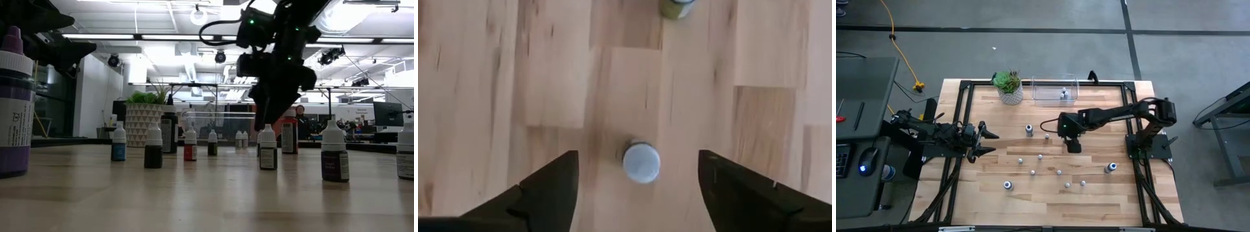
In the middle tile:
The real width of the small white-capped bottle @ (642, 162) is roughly 2 cm.
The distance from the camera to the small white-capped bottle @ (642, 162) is 12 cm.
